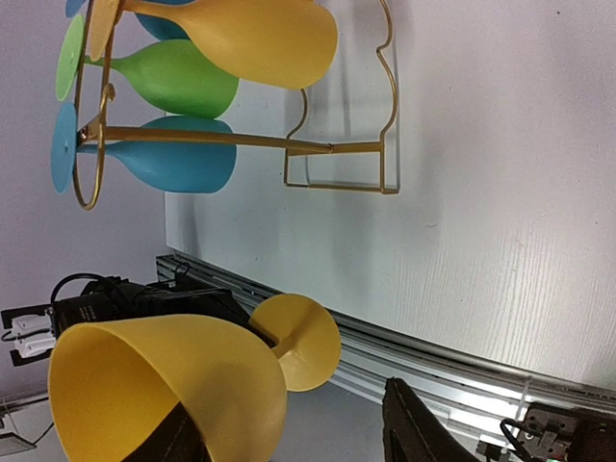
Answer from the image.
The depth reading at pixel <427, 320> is 386 mm.
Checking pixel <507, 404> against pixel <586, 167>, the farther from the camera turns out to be pixel <507, 404>.
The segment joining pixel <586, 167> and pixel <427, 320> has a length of 260 mm.
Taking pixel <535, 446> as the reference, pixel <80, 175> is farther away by 405 mm.
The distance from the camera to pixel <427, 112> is 353 mm.
